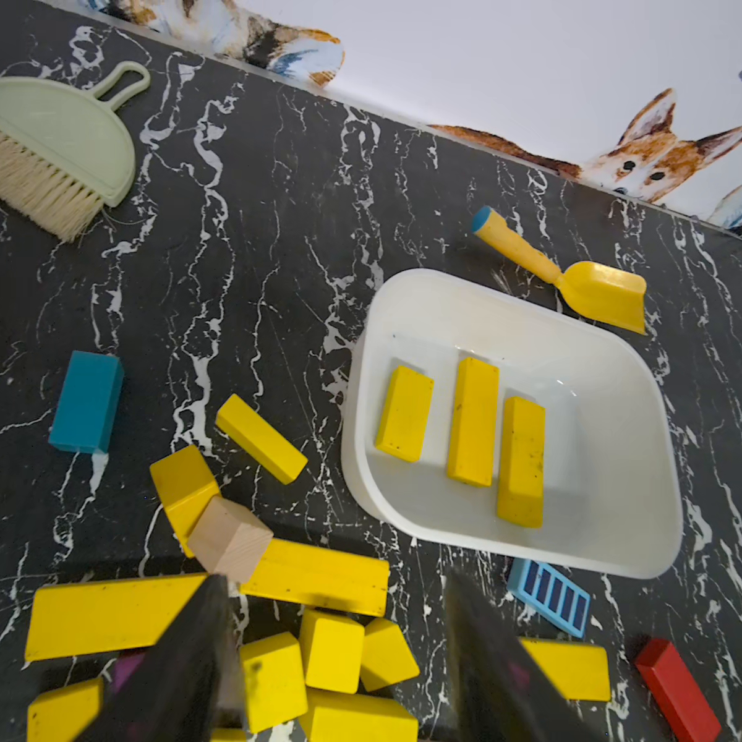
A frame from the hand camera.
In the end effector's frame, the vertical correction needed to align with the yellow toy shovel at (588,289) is 3.8 cm down.
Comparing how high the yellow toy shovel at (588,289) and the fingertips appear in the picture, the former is higher.
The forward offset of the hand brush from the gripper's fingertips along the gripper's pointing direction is 25.3 cm.
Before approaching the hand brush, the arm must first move 20.8 cm left and 8.2 cm up.
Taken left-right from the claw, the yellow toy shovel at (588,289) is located 24.7 cm right.
